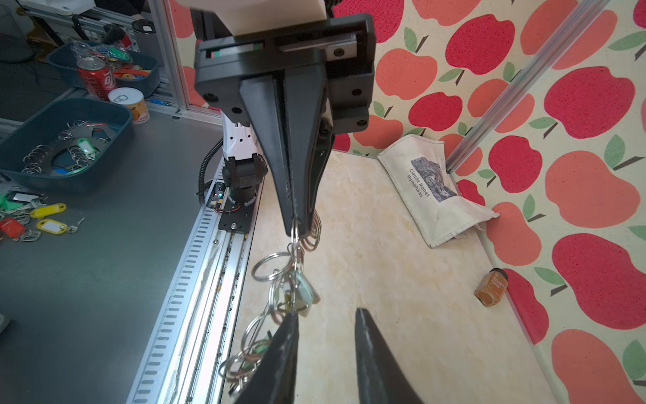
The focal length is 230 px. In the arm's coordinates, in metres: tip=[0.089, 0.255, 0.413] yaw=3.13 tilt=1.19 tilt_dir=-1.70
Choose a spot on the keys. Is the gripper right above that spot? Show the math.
Keys: pixel (304, 293)
Going straight down, the gripper lands at: (260, 382)
Offset right in the picture: about -0.002 m
Offset up in the picture: about 0.020 m
Picture right, in the arm's axes = (cos(yaw), sin(yaw)) = (cos(3.13), sin(3.13)) = (-1.000, 0.012)
Picture up, in the arm's axes = (-sin(yaw), cos(yaw)) = (-0.012, -1.000)
Move = offset right * picture right + offset up * picture up = -0.002 * (-1.000, 0.012) + 0.020 * (-0.012, -1.000) = (0.002, -0.020) m
Target = tip + move = (0.089, 0.255) + (0.002, -0.020) = (0.091, 0.235) m
Length of the move = sqrt(0.002^2 + (-0.020)^2) = 0.02010 m
Lined up (within 0.02 m)? 0.02010 >= 0.02, so no
